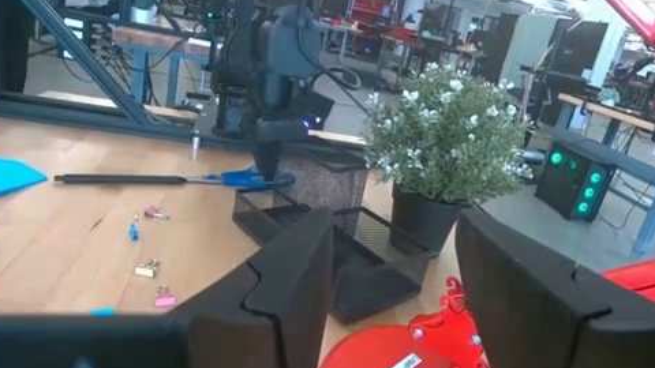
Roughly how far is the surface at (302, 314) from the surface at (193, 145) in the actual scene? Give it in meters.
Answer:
Straight line: 0.695m.
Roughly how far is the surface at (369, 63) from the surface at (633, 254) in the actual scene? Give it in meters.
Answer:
Straight line: 2.803m.
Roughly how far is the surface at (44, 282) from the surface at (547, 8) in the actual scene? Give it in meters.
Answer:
Straight line: 4.492m.
